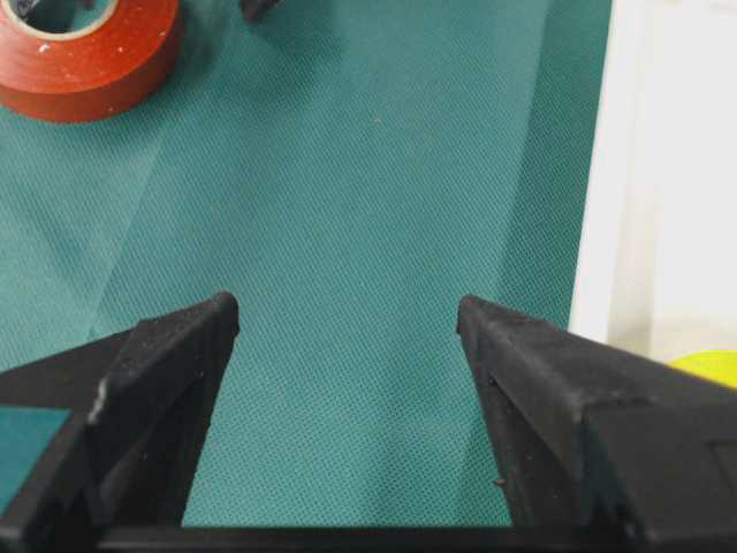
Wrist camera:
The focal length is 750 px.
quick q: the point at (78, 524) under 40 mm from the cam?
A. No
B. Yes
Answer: A
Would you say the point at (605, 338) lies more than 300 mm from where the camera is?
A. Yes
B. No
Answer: B
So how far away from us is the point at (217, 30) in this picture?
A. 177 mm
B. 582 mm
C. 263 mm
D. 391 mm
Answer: C
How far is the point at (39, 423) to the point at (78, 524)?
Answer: 12 mm
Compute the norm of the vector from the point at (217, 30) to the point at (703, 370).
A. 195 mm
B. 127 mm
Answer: A
